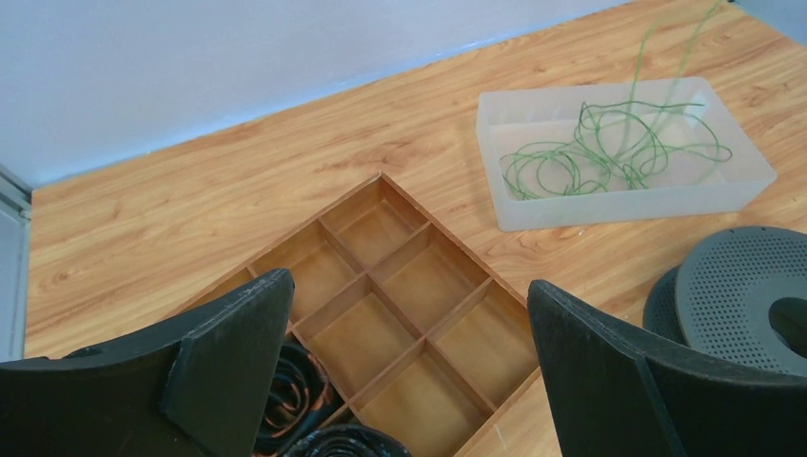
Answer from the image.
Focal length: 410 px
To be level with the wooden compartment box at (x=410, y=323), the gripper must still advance 10.3 cm.
